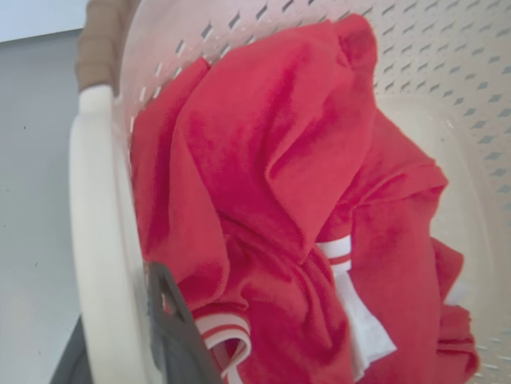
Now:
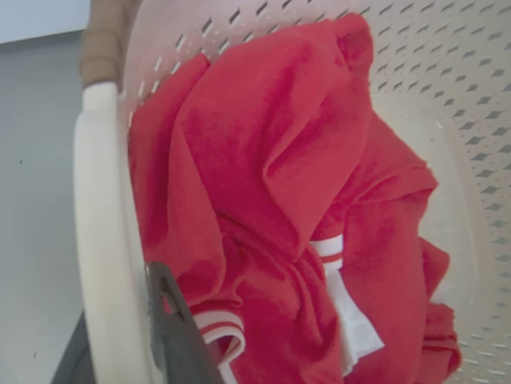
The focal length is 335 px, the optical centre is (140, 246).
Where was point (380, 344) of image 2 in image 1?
[393, 348]
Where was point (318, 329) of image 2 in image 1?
[327, 332]
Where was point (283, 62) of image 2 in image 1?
[284, 63]
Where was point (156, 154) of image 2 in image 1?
[158, 157]
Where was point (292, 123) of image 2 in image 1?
[294, 123]
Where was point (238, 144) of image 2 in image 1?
[240, 145]
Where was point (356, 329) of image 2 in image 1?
[367, 332]
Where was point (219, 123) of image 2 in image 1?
[221, 125]
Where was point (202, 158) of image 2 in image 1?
[204, 160]
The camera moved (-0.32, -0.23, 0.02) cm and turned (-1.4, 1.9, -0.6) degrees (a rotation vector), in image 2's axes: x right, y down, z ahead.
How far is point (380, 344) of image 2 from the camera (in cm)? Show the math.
In image 1: (393, 348)
Lens distortion: too large to triangulate
Estimated depth: about 14.8 cm
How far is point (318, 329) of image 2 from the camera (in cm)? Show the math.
In image 1: (327, 332)
Lens distortion: small
With the camera's turn undone = (327, 332) rotated by (1.4, -1.9, 0.6) degrees = (311, 324)
Disparity in x = 311 - 318 = -7 px, too small to triangulate
Estimated depth: about 14.0 cm
